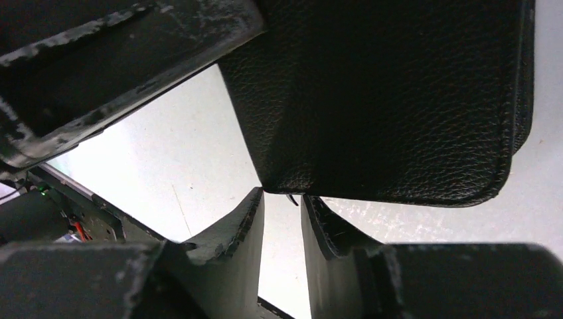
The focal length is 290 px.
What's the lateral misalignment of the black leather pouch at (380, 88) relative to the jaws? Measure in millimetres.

35 millimetres to the right

